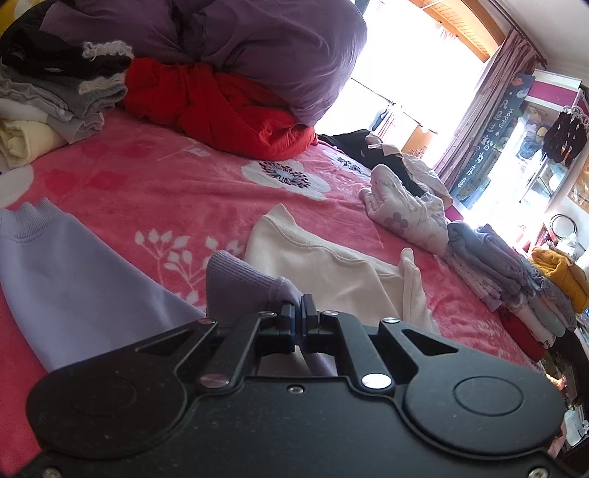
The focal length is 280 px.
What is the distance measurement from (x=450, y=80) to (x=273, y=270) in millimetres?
3843

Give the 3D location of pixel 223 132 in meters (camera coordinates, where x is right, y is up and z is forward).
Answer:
(-0.137, 0.197, 0.480)

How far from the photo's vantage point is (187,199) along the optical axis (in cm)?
32.5

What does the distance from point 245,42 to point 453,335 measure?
2.199ft

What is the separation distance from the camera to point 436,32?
8.024ft

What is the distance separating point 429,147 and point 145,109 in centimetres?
257.1

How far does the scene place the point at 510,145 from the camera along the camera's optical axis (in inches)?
65.22

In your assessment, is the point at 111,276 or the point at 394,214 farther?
the point at 394,214

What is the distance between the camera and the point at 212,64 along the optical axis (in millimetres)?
505

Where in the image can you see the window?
(412, 74)

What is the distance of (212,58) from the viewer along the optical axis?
48.9 cm

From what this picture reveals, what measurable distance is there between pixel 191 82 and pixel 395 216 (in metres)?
0.507

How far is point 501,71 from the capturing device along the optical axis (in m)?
1.609

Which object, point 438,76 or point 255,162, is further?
point 438,76

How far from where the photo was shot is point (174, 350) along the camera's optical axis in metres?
0.079

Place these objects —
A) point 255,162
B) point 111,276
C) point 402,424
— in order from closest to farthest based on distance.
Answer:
point 402,424 → point 111,276 → point 255,162

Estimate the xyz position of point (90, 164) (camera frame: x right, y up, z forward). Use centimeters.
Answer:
(-26.6, 9.4, 27.1)

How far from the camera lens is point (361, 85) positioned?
9.979 feet
